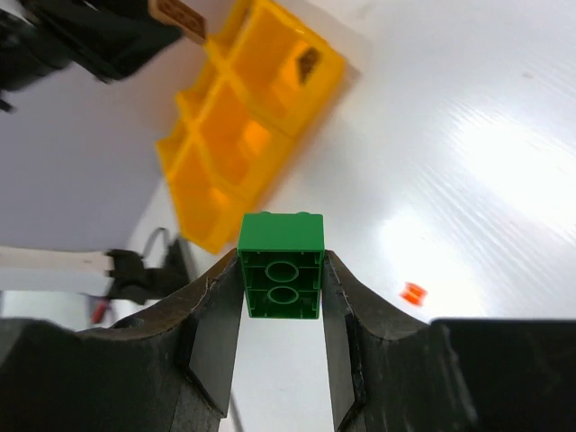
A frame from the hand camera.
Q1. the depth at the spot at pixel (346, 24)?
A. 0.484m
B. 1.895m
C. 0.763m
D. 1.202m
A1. A

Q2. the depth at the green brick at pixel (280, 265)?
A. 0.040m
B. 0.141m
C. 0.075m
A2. B

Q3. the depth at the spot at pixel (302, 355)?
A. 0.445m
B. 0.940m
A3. A

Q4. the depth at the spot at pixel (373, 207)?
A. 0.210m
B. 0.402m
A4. B

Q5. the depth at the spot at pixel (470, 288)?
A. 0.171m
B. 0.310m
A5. B

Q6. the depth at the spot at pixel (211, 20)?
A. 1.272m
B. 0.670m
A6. B

